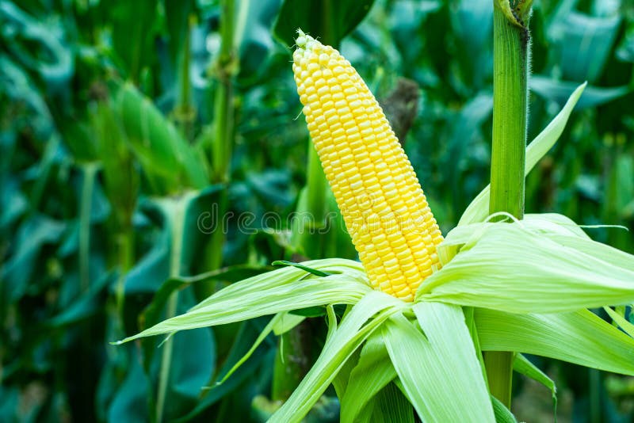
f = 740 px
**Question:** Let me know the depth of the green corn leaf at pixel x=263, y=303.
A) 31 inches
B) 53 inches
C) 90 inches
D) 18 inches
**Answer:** D) 18 inches

